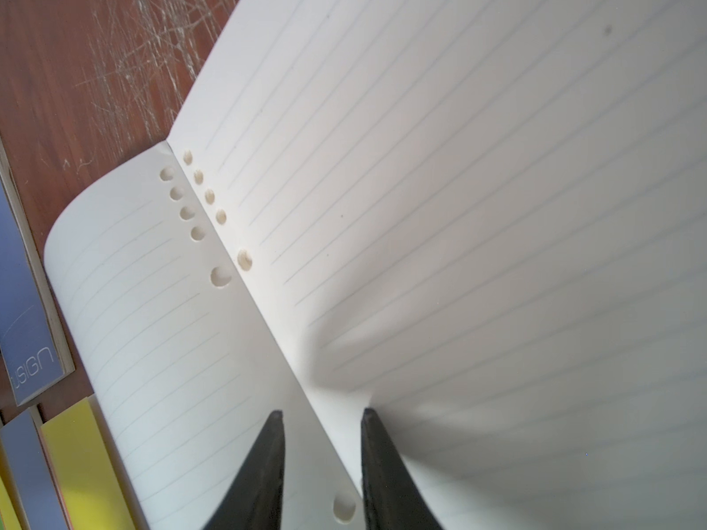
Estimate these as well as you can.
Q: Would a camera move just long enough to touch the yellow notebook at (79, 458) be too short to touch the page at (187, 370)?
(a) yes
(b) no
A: b
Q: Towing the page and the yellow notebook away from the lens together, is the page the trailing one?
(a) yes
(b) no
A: a
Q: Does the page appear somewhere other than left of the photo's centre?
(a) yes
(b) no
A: b
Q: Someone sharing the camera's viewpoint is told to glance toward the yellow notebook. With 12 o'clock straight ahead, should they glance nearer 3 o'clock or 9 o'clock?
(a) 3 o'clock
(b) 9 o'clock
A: b
